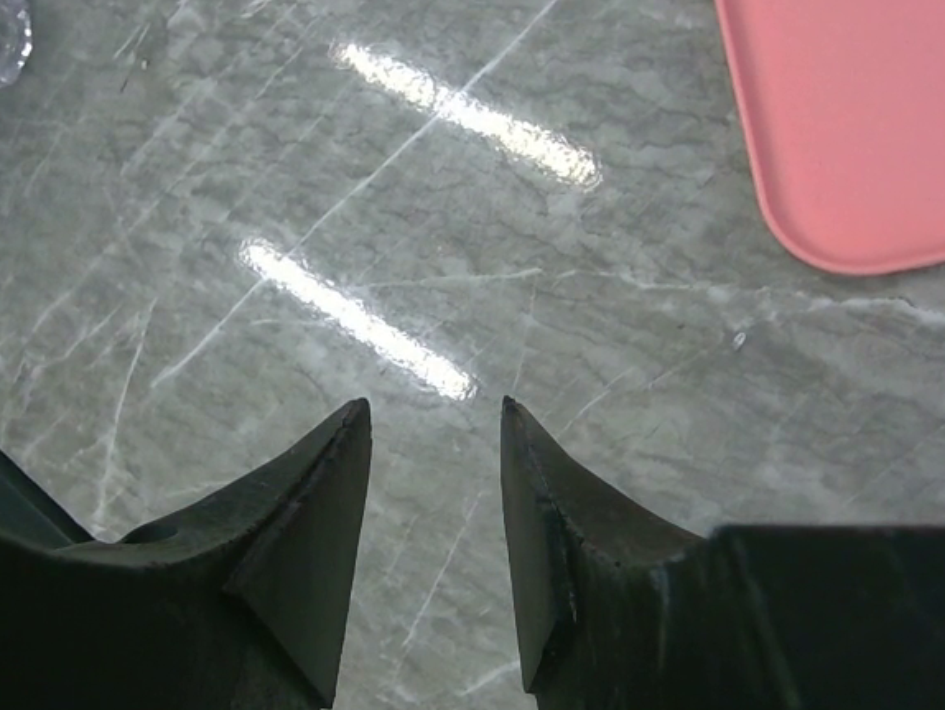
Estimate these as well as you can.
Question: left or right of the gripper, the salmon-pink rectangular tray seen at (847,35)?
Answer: Relative to my fingers, the salmon-pink rectangular tray is on my right.

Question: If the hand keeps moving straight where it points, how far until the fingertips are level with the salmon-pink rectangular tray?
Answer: Ignoring sideways offset, the salmon-pink rectangular tray is ahead of the fingertips along the gripper's axis by 14.8 cm.

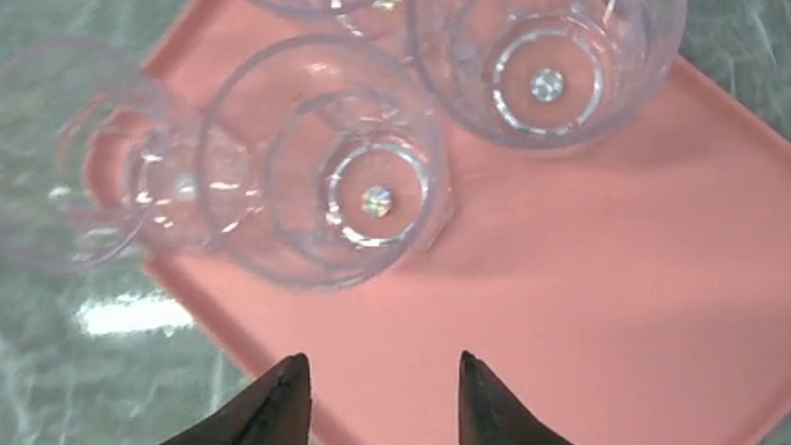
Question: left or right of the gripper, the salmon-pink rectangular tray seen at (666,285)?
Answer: Relative to my fingers, the salmon-pink rectangular tray is on my right.

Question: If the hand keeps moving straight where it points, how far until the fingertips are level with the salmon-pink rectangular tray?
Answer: Ignoring sideways offset, the salmon-pink rectangular tray is ahead of the fingertips along the gripper's axis by 10.8 cm.

